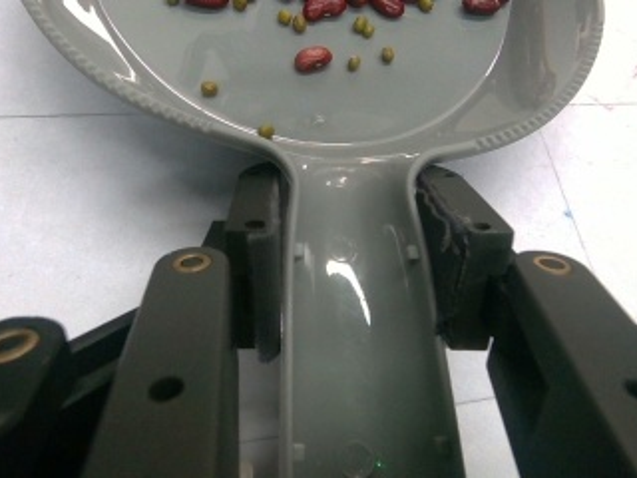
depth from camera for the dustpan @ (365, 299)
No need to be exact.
8 centimetres.

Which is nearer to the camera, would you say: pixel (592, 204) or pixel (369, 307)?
Going with pixel (369, 307).

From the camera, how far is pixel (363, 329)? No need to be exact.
I'd say 8 centimetres.

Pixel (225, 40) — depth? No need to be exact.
13 centimetres from the camera.

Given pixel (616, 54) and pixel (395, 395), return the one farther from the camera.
I'd go with pixel (616, 54).

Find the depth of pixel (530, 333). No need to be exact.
Around 6 centimetres.

